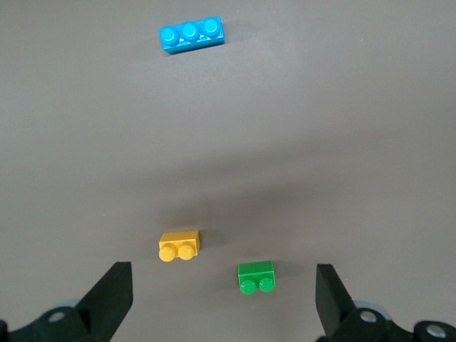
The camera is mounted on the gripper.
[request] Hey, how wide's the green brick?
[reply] approx. 44 mm
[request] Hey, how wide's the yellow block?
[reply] approx. 67 mm
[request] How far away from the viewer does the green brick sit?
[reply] approx. 543 mm
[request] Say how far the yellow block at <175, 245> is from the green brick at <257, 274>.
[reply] approx. 151 mm
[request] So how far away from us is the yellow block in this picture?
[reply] approx. 520 mm
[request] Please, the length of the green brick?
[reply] approx. 63 mm
